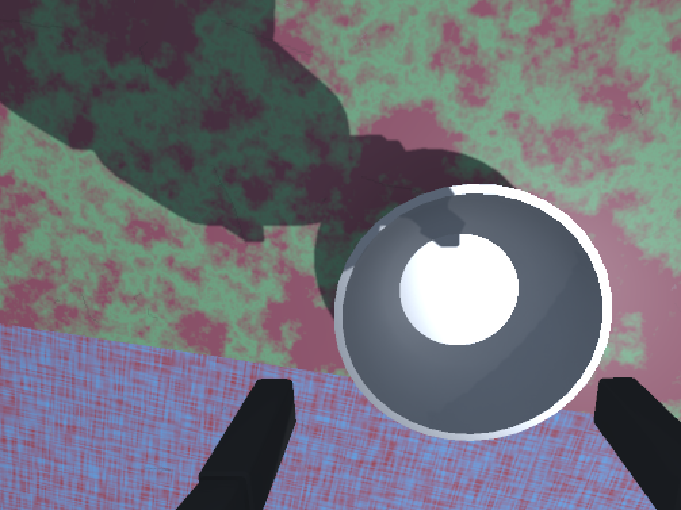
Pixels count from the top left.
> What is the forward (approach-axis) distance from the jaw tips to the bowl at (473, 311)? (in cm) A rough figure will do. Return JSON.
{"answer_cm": 8}
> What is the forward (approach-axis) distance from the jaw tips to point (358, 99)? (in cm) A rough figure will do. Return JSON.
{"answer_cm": 9}
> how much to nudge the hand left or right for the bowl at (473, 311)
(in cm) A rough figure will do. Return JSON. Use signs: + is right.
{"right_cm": 2}
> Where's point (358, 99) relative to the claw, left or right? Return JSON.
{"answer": "left"}
